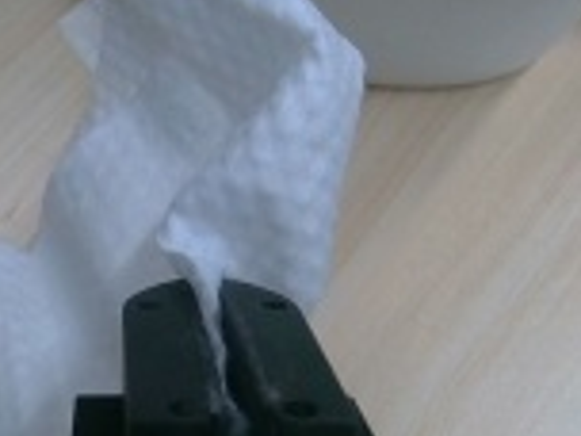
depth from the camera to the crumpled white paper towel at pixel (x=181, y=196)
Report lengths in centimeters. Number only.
12.6
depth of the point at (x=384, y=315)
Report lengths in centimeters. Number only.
24.8
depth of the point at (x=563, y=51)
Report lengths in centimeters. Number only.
30.5
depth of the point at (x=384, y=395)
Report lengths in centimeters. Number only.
23.7
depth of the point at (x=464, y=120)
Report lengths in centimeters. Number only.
28.6
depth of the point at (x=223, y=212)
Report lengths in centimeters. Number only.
12.6
